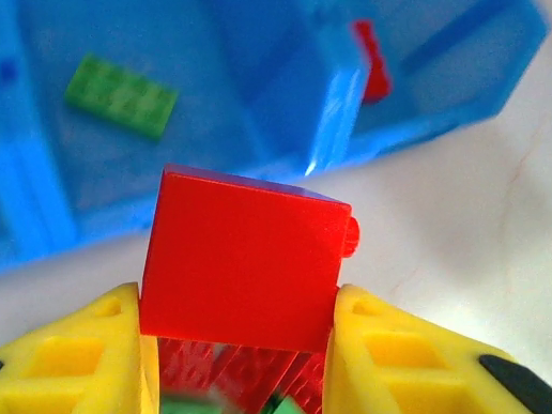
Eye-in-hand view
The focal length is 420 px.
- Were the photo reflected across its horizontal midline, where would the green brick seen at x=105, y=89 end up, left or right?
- Left
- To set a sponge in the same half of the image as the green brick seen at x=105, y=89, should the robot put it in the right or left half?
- Left
